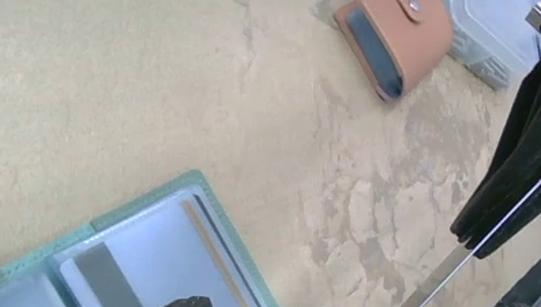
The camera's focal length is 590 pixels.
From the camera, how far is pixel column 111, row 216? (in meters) 0.260 m
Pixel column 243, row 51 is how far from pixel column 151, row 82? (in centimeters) 6.7 cm
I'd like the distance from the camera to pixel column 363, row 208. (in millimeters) 372 mm
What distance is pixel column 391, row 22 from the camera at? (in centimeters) 41.1 cm
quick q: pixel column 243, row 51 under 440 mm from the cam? yes
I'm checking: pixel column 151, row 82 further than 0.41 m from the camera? no
